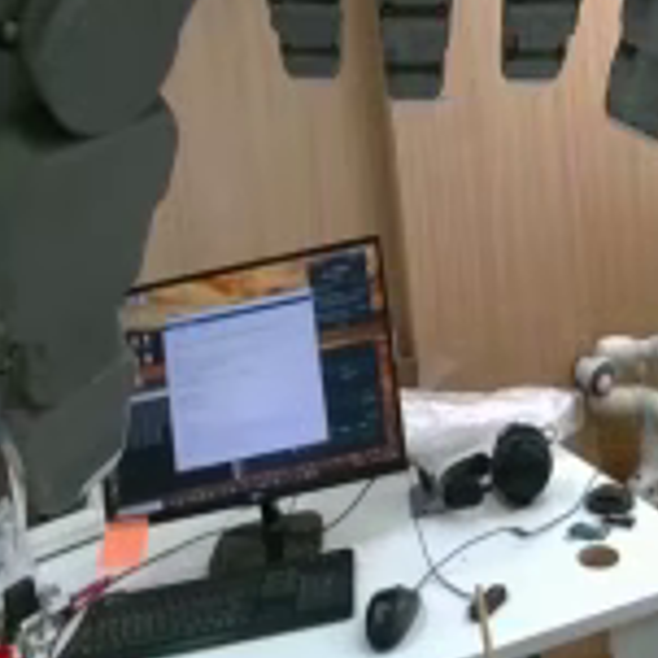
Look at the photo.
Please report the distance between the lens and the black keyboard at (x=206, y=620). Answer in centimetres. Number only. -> 90.0
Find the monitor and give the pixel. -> (x=250, y=381)
